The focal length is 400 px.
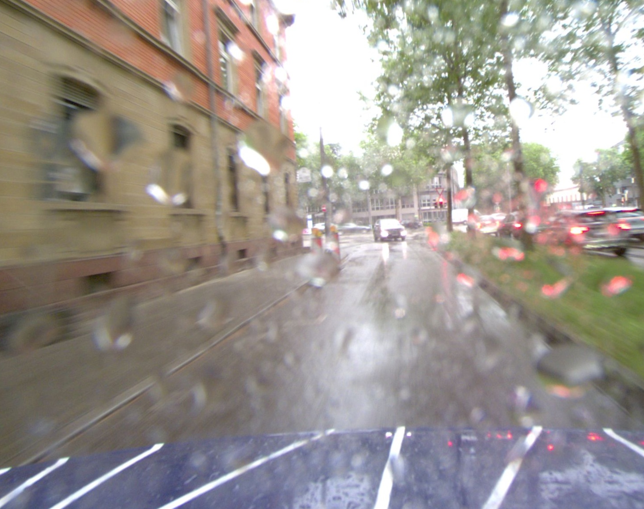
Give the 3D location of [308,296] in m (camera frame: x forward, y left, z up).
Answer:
(9.97, 0.23, -0.98)

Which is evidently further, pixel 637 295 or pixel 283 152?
pixel 283 152

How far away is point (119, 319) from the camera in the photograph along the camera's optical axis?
7.97m

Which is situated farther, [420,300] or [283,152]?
[283,152]

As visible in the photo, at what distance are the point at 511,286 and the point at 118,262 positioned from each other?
717 cm

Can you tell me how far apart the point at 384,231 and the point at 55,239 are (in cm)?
2398

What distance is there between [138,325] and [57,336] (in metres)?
1.56

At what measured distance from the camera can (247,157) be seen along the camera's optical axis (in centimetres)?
1453

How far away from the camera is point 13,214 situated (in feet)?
20.4

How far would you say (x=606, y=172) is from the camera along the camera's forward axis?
6736cm

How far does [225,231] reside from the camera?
40.8ft

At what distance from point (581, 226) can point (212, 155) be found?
1062cm

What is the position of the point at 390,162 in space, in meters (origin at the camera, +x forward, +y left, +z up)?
(72.90, -12.97, 17.03)

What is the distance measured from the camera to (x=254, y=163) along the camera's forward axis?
1513cm

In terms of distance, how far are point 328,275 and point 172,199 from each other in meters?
5.42

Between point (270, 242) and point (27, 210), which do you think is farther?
point (270, 242)

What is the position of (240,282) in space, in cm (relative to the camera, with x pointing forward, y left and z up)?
(1199, 211, -73)

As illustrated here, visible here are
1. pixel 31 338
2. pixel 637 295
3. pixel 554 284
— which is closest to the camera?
pixel 637 295

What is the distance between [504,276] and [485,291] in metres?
0.57

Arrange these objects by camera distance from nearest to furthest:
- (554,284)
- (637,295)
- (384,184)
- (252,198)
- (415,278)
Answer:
(637,295), (554,284), (415,278), (252,198), (384,184)

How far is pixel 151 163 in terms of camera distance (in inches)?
363

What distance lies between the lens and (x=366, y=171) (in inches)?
3052

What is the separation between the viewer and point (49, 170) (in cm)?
578
